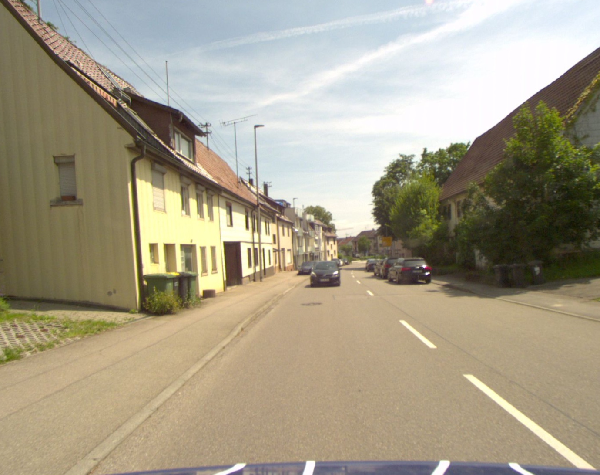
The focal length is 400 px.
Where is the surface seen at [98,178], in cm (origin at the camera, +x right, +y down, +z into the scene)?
(-505, -145, 1025)

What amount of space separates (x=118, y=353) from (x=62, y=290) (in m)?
4.87

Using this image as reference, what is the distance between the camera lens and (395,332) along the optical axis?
8.47 meters

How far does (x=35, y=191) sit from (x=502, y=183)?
1614cm

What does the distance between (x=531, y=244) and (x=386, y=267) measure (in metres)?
11.8

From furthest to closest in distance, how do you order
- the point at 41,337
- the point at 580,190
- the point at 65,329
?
the point at 580,190
the point at 65,329
the point at 41,337

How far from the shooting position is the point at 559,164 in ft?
49.7

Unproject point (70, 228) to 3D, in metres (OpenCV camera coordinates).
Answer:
(-5.84, -0.21, 10.35)

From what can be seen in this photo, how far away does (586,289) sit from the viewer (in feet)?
42.8

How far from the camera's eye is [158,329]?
877cm

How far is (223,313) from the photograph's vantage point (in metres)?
11.6

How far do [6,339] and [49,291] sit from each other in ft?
11.1

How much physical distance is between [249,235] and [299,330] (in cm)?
1635

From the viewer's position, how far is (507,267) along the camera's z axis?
1527 cm

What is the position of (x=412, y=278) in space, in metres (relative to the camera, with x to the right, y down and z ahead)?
(6.10, 2.24, 20.97)

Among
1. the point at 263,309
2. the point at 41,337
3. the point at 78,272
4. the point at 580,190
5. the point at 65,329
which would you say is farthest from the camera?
the point at 580,190

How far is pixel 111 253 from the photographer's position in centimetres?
1022

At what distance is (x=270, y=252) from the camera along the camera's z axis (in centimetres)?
3308

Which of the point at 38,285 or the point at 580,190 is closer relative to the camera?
the point at 38,285

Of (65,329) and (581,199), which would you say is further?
(581,199)

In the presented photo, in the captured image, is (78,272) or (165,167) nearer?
(78,272)

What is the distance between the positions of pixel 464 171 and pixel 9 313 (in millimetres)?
31291

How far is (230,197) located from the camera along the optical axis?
19973 mm
